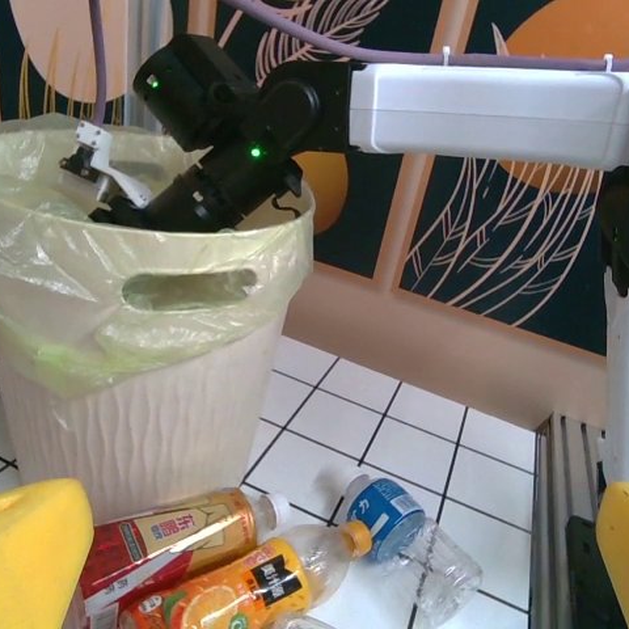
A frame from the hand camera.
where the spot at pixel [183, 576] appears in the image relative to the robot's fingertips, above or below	below
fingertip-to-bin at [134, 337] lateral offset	left by 13 centimetres
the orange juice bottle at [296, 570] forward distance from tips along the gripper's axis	20 centimetres
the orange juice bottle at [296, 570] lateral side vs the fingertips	left
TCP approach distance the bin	22 centimetres
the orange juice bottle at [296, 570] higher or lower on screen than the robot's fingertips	lower
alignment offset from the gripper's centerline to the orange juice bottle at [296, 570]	left by 3 centimetres / down by 28 centimetres
